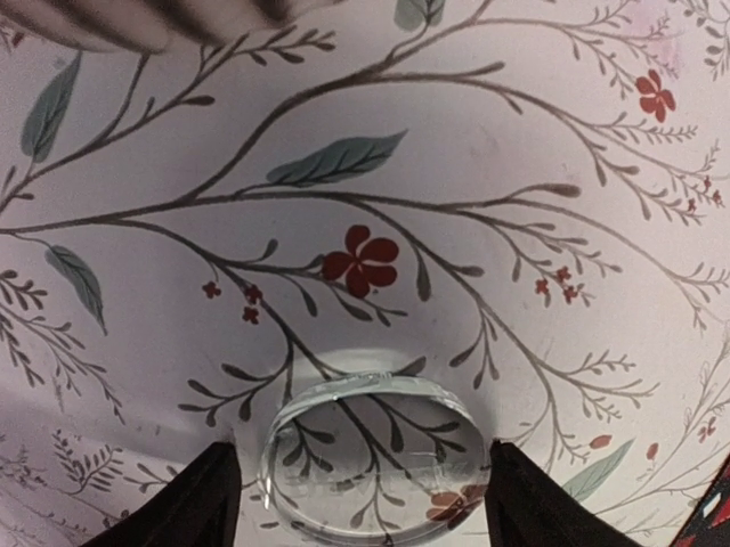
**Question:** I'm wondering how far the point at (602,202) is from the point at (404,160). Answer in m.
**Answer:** 0.051 m

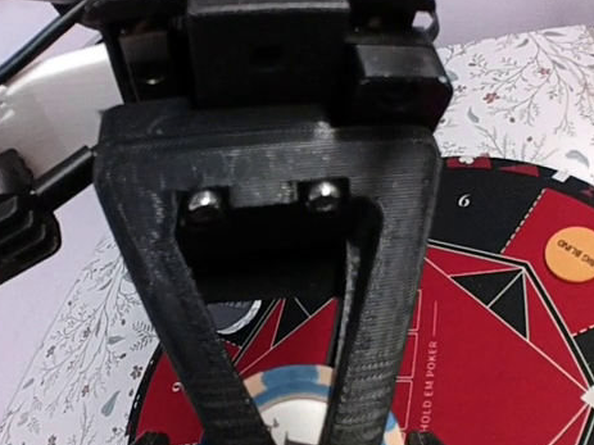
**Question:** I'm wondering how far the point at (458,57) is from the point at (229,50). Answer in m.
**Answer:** 0.539 m

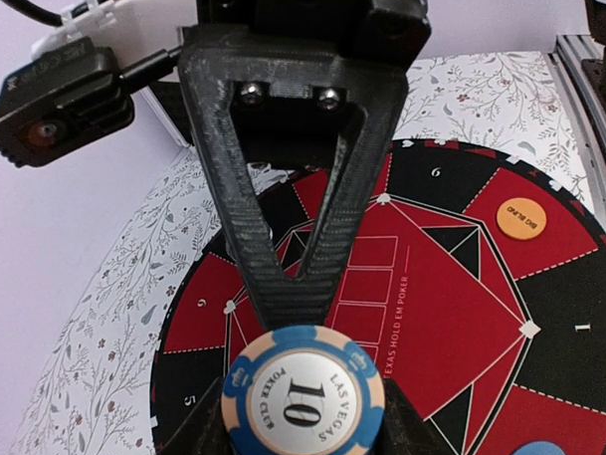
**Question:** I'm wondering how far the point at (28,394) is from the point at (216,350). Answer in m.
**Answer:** 0.415 m

